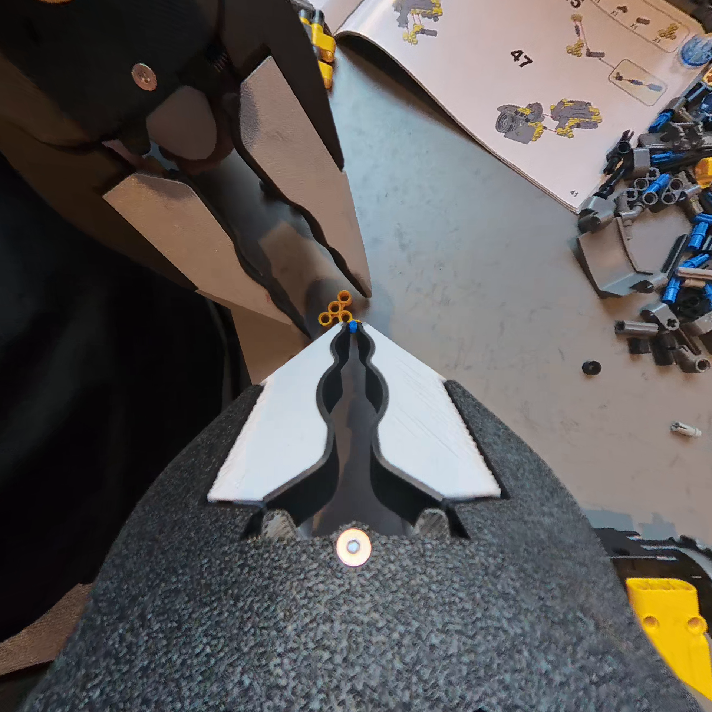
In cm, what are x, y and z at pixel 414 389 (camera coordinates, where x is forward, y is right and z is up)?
(9.4, 1.8, -1.1)

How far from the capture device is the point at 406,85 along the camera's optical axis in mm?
180

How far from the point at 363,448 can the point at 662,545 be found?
0.14 meters

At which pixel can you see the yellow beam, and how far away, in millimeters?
(335, 308), 173 millimeters

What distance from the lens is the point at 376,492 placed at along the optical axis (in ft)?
0.25

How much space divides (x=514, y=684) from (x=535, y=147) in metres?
0.23

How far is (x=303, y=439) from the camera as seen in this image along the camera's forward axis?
0.251ft

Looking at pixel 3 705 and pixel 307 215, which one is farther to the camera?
pixel 3 705

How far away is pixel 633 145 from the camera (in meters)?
0.17

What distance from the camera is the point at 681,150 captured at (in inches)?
6.27

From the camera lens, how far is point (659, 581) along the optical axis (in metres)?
0.12

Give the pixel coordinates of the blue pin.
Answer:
(352, 328)

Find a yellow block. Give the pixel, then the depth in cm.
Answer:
(670, 632), 11.4 cm

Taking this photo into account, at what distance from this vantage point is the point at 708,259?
15.5 centimetres

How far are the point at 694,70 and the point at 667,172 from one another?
0.199ft

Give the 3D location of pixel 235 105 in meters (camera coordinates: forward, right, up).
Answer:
(0.099, -0.040, 0.083)

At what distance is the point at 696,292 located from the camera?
0.515 feet

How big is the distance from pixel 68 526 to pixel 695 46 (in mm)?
451

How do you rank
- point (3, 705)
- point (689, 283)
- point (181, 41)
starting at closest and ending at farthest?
point (181, 41) < point (689, 283) < point (3, 705)

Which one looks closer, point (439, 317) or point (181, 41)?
point (181, 41)
